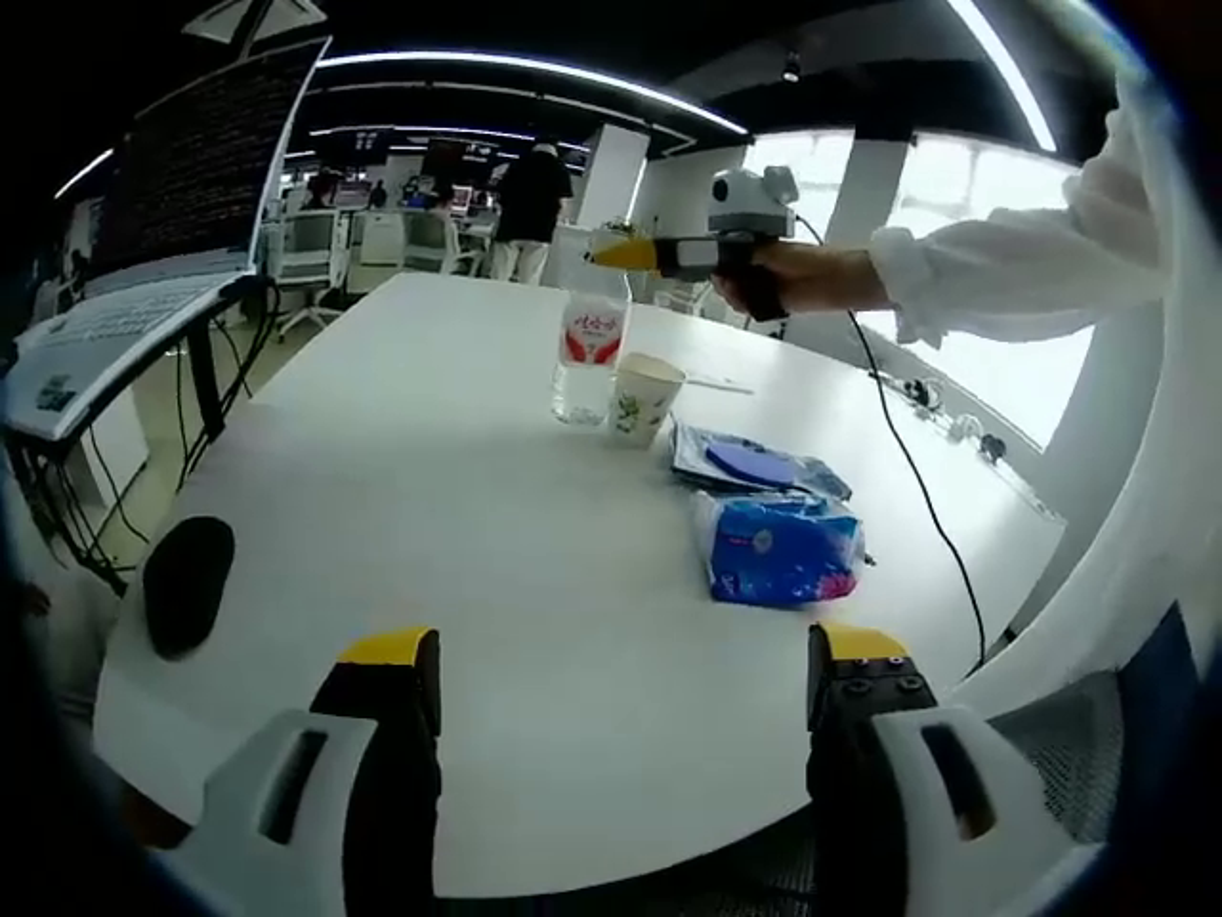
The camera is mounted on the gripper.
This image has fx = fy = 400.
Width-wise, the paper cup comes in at 5.7 cm.
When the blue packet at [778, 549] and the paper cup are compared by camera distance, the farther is the paper cup.
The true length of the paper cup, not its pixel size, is 9.9 cm.
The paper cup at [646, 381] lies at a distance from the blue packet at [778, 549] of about 19.4 cm.
